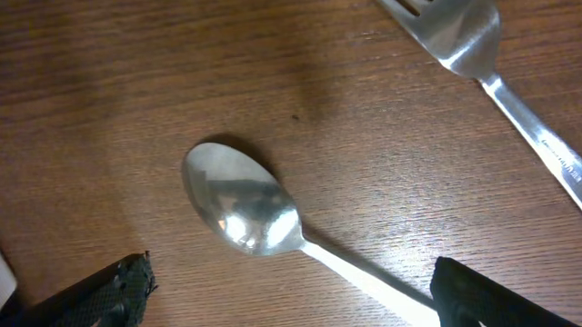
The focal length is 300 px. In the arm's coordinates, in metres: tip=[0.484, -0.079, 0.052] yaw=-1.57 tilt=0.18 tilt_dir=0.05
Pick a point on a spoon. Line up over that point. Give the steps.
Spoon: at (243, 204)
Spot straight below the gripper: (289, 208)
Error right in the image ≈ -0.023 m
Error up in the image ≈ 0.001 m
Image right, in the arm's axes = (cos(yaw), sin(yaw)) = (cos(-1.57), sin(-1.57)) = (0.001, -1.000)
Image up, in the arm's axes = (-sin(yaw), cos(yaw)) = (1.000, 0.001)
Move = error right · image right + error up · image up = -0.023 · (0.001, -1.000) + 0.001 · (1.000, 0.001) = (0.001, 0.023) m
Target = tip + move = (0.484, -0.079) + (0.001, 0.023) = (0.485, -0.056) m
Length of the move = √(0.001² + 0.023²) = 0.023 m
Lined up before the move (within 0.02 m)? 0.023 ≥ 0.02, so no
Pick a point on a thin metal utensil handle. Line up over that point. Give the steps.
Thin metal utensil handle: at (562, 162)
Spot straight below the gripper: (289, 208)
Error right in the image ≈ 0.133 m
Error up in the image ≈ 0.022 m
Image right, in the arm's axes = (cos(yaw), sin(yaw)) = (cos(-1.57), sin(-1.57)) = (0.001, -1.000)
Image up, in the arm's axes = (-sin(yaw), cos(yaw)) = (1.000, 0.001)
Move = error right · image right + error up · image up = 0.133 · (0.001, -1.000) + 0.022 · (1.000, 0.001) = (0.022, -0.133) m
Target = tip + move = (0.484, -0.079) + (0.022, -0.133) = (0.506, -0.212) m
Length of the move = √(0.022² + (-0.133)²) = 0.135 m
Lined up before the move (within 0.02 m)? 0.135 ≥ 0.02, so no
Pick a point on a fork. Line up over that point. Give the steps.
Fork: at (453, 26)
Spot straight below the gripper: (289, 208)
Error right in the image ≈ 0.069 m
Error up in the image ≈ 0.083 m
Image right, in the arm's axes = (cos(yaw), sin(yaw)) = (cos(-1.57), sin(-1.57)) = (0.001, -1.000)
Image up, in the arm's axes = (-sin(yaw), cos(yaw)) = (1.000, 0.001)
Move = error right · image right + error up · image up = 0.069 · (0.001, -1.000) + 0.083 · (1.000, 0.001) = (0.083, -0.069) m
Target = tip + move = (0.484, -0.079) + (0.083, -0.069) = (0.567, -0.148) m
Length of the move = √(0.083² + (-0.069)²) = 0.108 m
Lined up before the move (within 0.02 m)? 0.108 ≥ 0.02, so no
